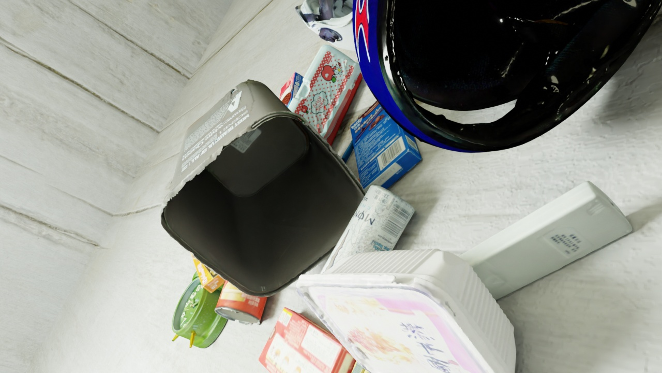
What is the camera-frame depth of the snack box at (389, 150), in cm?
65.1
